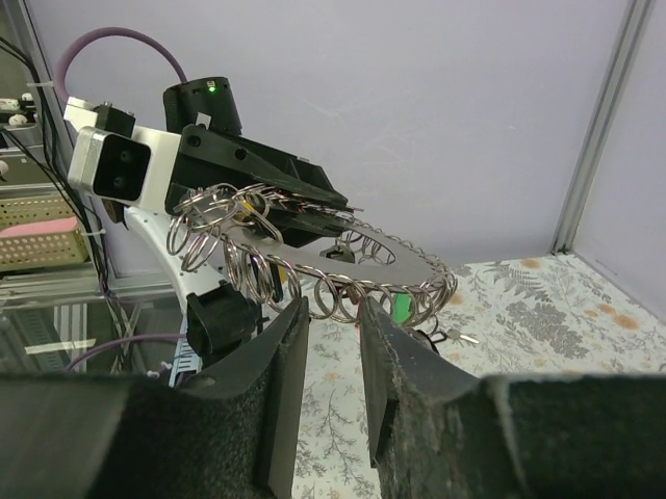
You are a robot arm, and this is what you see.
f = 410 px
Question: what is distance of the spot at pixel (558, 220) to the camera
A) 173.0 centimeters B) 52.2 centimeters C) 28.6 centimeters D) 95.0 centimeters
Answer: D

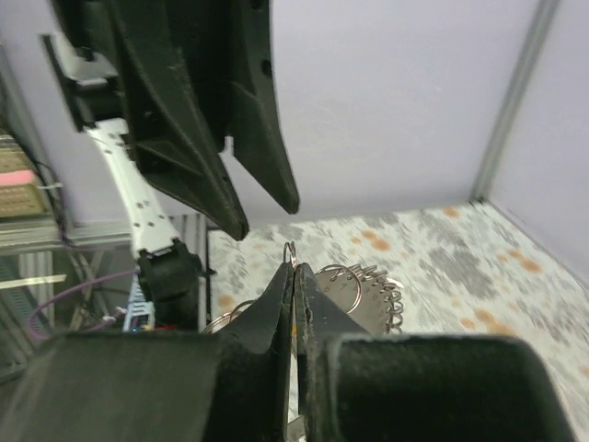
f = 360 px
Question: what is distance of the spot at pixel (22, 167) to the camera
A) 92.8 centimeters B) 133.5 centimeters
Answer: A

